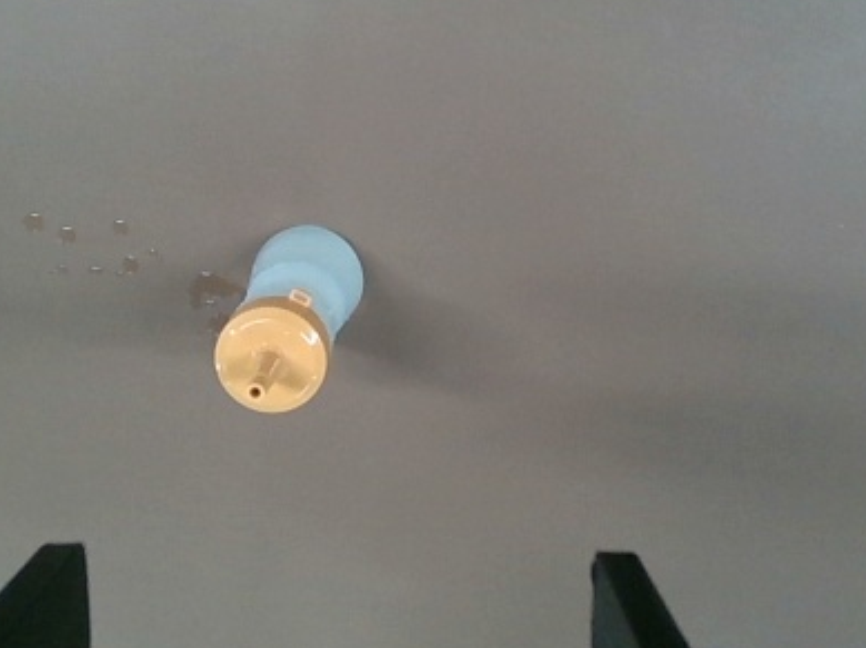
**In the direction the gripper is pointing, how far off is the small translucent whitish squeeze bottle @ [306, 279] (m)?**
About 0.297 metres along the axis.

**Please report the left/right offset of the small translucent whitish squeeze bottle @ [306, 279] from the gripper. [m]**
About 0.038 metres to the left.

